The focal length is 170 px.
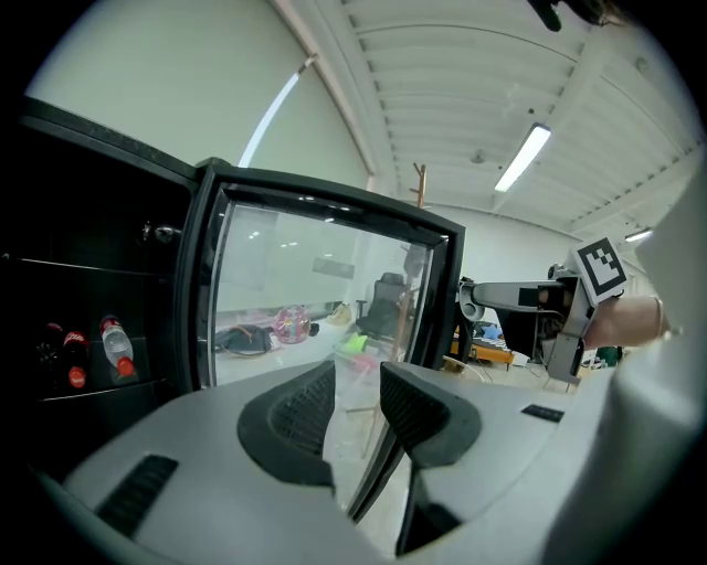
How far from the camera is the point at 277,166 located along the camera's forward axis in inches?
34.86

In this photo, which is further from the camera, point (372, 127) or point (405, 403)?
point (372, 127)

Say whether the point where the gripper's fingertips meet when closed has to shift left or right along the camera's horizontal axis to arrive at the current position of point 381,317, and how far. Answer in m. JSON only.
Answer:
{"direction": "right", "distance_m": 0.025}

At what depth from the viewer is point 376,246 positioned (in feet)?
0.693

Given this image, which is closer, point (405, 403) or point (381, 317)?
point (405, 403)

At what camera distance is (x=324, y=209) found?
0.634 ft

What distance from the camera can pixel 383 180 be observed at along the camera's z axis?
7.896ft

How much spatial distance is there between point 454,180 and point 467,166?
443 mm

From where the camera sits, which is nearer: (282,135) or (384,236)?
(384,236)

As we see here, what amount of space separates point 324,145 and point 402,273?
1.589 metres

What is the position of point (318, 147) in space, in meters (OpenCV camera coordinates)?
(-0.316, -1.116, 1.171)

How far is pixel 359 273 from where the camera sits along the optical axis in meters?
0.213

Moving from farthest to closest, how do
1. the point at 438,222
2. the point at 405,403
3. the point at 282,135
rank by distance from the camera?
the point at 282,135
the point at 438,222
the point at 405,403

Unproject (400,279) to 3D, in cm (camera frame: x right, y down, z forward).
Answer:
(5.8, 0.0, 21.4)

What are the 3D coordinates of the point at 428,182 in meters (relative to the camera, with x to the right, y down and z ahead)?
(1.337, -1.815, 2.719)

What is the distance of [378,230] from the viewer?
207 mm

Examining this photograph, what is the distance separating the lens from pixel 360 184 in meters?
2.099

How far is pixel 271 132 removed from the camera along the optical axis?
0.748 metres

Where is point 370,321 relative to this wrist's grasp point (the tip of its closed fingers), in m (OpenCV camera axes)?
(0.011, 0.002, 0.105)

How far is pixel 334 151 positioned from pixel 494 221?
3.494 metres

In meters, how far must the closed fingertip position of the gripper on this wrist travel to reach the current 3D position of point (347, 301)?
0.110

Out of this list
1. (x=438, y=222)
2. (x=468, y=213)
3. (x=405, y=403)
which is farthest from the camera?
(x=468, y=213)

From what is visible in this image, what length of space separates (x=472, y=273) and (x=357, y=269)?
140.94 inches

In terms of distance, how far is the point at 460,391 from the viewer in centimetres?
6.2

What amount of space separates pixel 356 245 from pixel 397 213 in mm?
64

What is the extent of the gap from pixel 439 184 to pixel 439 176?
0.830ft

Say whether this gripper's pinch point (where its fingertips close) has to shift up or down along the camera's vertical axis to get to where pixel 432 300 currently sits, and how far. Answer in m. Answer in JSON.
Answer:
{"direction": "up", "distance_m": 0.026}
